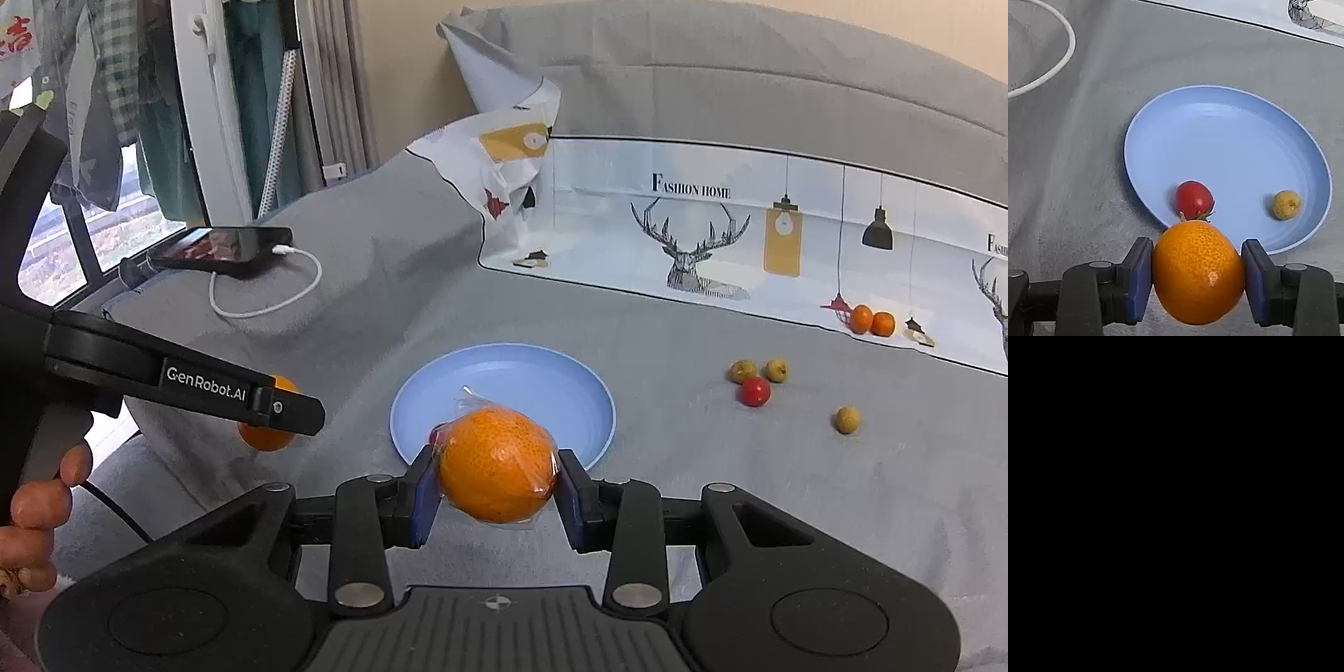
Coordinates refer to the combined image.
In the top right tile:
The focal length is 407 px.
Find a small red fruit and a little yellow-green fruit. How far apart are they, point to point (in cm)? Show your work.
Small red fruit: pixel (1194, 197), depth: about 32.7 cm
Little yellow-green fruit: pixel (1286, 204), depth: about 34.9 cm
Difference across the image: about 8.0 cm
Depth difference = 34.9 - 32.7 = 2.2 cm
Distance = sqrt(difference across the image^2 + depth difference^2) = sqrt(8.0^2 + 2.2^2) = 8.3 cm
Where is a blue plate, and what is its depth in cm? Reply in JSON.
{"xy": [1299, 146], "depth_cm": 40.8}
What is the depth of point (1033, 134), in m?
0.303
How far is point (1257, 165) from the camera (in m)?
0.392
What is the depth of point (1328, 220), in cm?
37.3
